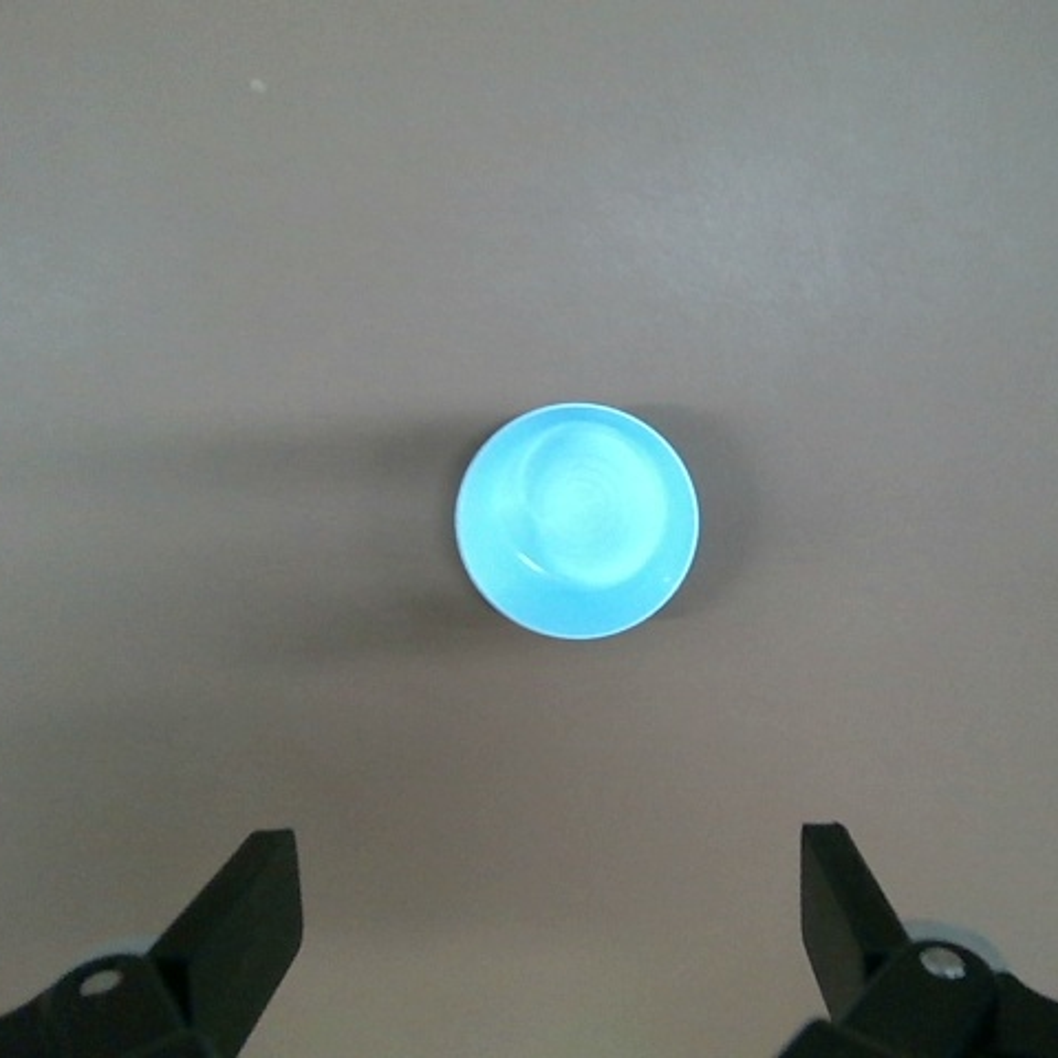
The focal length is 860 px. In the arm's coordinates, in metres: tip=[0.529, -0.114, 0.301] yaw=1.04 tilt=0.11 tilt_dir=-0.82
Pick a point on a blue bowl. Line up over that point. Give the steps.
Blue bowl: pixel (576, 521)
Spot straight below the gripper: (598, 517)
Gap right in the picture: about -0.013 m
Gap up in the picture: about -0.002 m
Picture right, in the arm's axes = (cos(yaw), sin(yaw)) = (cos(1.04), sin(1.04)) = (0.506, 0.862)
Picture up, in the arm's axes = (-sin(yaw), cos(yaw)) = (-0.862, 0.506)
Move = gap right * picture right + gap up * picture up = -0.013 * (0.506, 0.862) + (-0.002) * (-0.862, 0.506) = (-0.005, -0.012) m
Goal = tip + move = (0.529, -0.114) + (-0.005, -0.012) = (0.524, -0.126) m
Length of the move = sqrt((-0.005)^2 + (-0.012)^2) = 0.013 m
Lined up before moving (within 0.02 m)? 0.013 < 0.02, so yes
